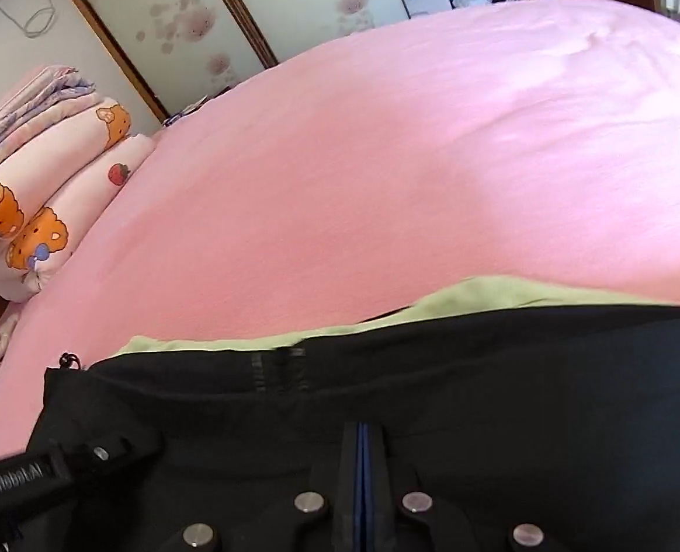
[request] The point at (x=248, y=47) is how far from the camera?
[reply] 160.3 cm
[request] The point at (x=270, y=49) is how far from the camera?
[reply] 160.9 cm
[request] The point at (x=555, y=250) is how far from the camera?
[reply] 15.1 cm
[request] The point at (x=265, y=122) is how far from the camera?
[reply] 54.6 cm
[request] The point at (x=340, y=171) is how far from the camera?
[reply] 29.7 cm
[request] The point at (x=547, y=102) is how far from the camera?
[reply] 25.3 cm
